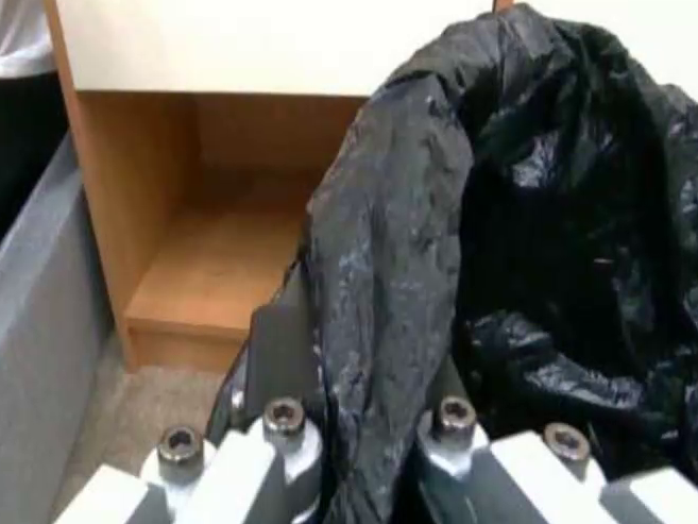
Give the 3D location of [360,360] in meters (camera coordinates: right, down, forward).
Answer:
(0.002, 0.015, 0.105)

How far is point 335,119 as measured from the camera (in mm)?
795

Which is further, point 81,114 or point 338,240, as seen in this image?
point 81,114

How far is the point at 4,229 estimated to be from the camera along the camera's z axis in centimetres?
48.0

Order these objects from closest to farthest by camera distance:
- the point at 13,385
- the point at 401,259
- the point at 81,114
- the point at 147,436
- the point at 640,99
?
1. the point at 401,259
2. the point at 640,99
3. the point at 13,385
4. the point at 81,114
5. the point at 147,436

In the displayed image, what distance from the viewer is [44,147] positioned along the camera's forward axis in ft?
1.801

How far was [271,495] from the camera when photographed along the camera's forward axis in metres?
0.084

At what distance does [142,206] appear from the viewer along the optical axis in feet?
2.043

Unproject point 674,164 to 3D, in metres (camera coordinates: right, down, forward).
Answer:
(0.107, -0.024, 0.185)

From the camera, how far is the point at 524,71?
16.5 centimetres

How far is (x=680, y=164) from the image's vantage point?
0.609 ft

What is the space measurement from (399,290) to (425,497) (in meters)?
0.031

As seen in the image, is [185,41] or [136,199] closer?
[185,41]

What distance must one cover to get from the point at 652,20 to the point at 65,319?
22.08 inches

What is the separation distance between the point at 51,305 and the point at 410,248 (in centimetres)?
48.5

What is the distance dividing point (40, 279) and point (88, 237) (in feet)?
0.357

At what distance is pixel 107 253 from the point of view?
55.2 centimetres
